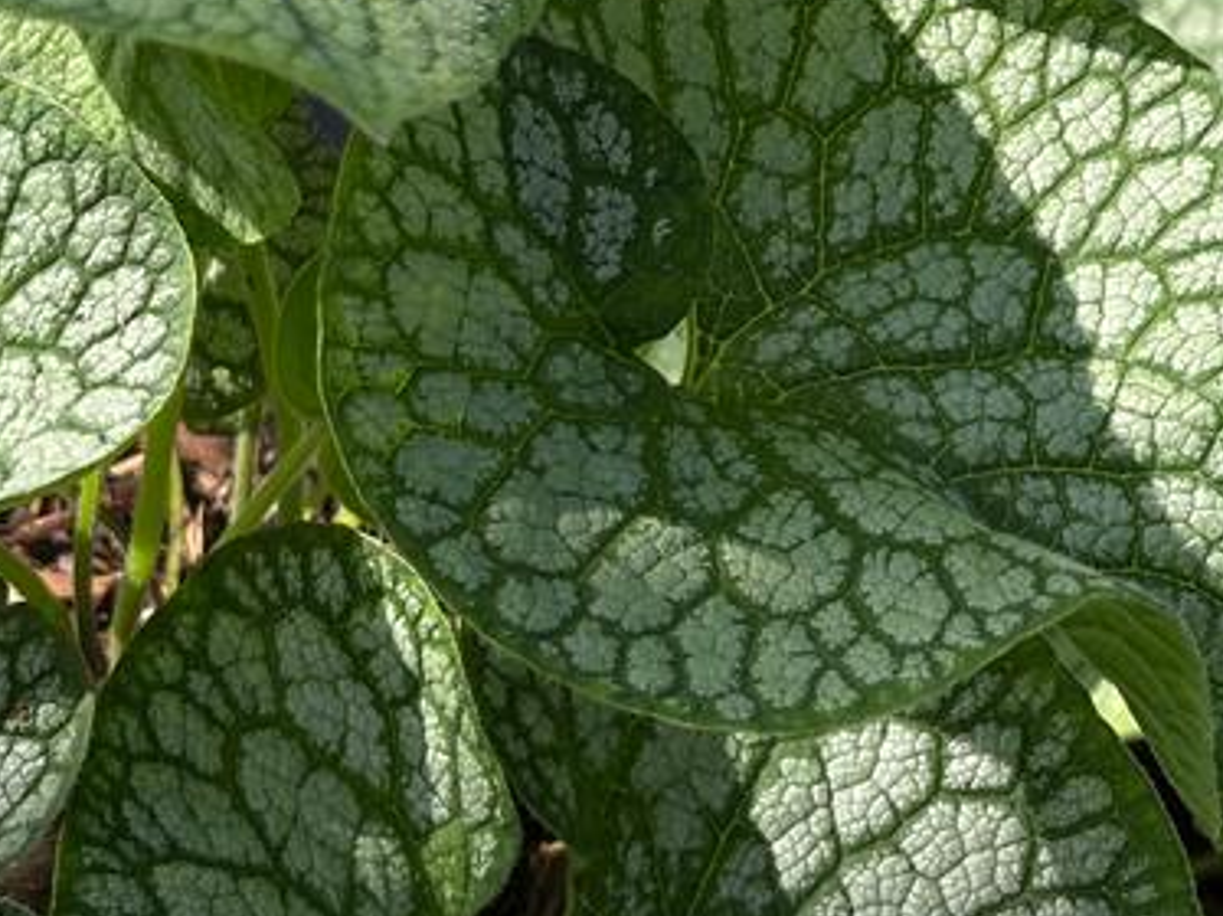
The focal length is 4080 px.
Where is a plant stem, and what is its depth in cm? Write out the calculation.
Location: (148, 525)
Opposite edges: (119, 655), (174, 394)
Size in pixels = √((174 − 119)² + (655 − 394)²) = 267 px
Actual size ≈ 4.2 cm
Distance = focal length × actual size / size in pixels = 4080 × 4.2 / 267 = 64.2 cm
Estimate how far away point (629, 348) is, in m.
0.600
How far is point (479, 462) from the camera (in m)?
0.572
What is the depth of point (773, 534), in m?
0.570
